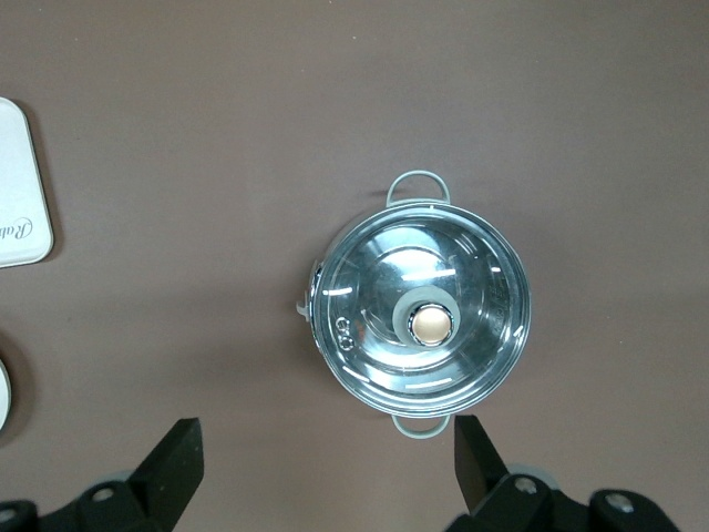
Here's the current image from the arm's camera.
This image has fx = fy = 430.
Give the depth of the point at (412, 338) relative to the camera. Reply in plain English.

The point at (412, 338) lies at roughly 424 millimetres from the camera.

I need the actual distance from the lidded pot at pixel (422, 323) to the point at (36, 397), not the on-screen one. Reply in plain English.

Taking depth into account, the lidded pot at pixel (422, 323) and the point at (36, 397) are 567 millimetres apart.

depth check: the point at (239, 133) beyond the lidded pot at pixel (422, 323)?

Yes

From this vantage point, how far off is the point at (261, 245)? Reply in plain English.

From where the picture was taken, the point at (261, 245) is about 588 millimetres away.

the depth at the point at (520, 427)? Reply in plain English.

In this image, the depth of the point at (520, 427) is roughly 617 millimetres.

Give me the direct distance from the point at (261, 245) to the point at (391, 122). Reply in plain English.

The distance of the point at (261, 245) from the point at (391, 122) is about 241 millimetres.

